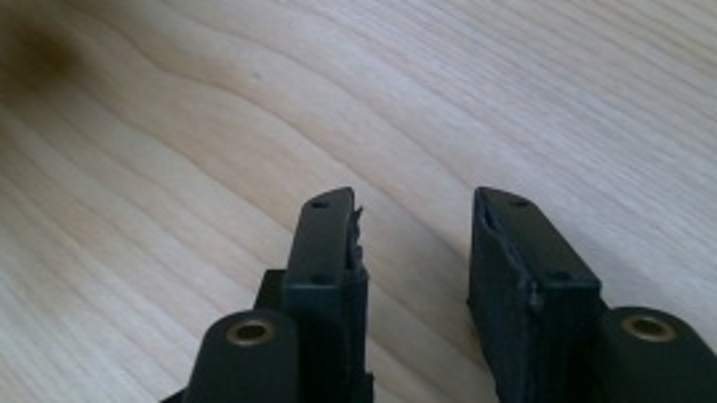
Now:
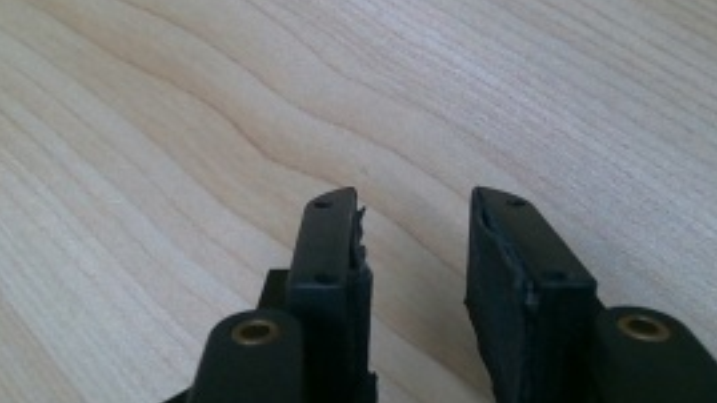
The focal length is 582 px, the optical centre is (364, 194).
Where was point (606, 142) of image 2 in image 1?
[494, 37]
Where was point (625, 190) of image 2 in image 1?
[512, 81]
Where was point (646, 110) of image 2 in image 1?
[532, 6]
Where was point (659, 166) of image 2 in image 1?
[545, 57]
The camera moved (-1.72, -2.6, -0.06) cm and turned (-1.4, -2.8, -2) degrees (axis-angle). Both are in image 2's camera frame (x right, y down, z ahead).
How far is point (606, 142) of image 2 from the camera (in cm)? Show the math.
Match in image 1: (494, 37)
Lens distortion: small
Without the rotation = (494, 37) rotated by (1.4, 2.8, 2) degrees = (531, 25)
Shift in y = 25 - 142 = -117 px
Pixels from centre = 25 - 194 = -169 px
Depth = (focal length * move down - pixels from centre * move ahead) / shift = (582 * (-2.6) - (-169) * (-0.06)) / (-117) = (-1513.2 - 10.14) / (-117) = -1523.34 / (-117) = 13.0 cm
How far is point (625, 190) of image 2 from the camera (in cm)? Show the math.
Match in image 1: (512, 81)
Lens distortion: small
Without the rotation = (512, 81) rotated by (1.4, 2.8, 2) degrees = (548, 70)
Shift in y = 70 - 190 = -120 px
Pixels from centre = 70 - 194 = -124 px
Depth = (focal length * move down - pixels from centre * move ahead) / shift = (582 * (-2.6) - (-124) * (-0.06)) / (-120) = (-1513.2 - 7.44) / (-120) = -1520.64 / (-120) = 12.7 cm
